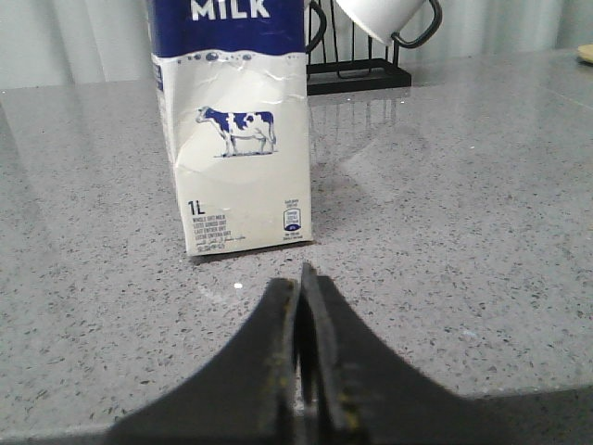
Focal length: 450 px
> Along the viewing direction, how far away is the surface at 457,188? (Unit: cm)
32.6
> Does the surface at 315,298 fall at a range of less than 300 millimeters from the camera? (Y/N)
Y
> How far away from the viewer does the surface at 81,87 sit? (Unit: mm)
701
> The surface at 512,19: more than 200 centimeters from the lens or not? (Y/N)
N
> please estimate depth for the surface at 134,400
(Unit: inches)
7.2
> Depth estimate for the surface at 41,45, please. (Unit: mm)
690
